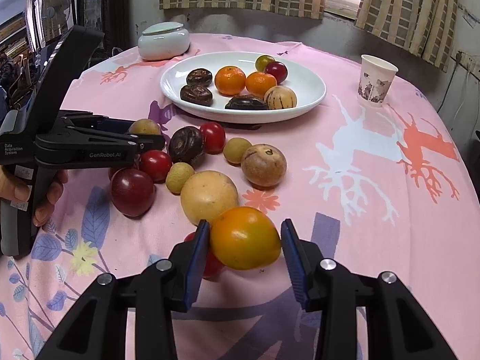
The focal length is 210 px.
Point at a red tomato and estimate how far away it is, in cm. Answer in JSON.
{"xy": [212, 131], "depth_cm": 21.0}
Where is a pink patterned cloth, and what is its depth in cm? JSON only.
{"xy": [378, 185], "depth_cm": 19.3}
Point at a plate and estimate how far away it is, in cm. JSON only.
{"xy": [309, 88], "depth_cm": 31.4}
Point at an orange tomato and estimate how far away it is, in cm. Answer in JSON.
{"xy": [245, 239], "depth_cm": 10.5}
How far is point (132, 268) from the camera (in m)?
0.130
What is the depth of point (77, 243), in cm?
13.4
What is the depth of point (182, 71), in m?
0.329
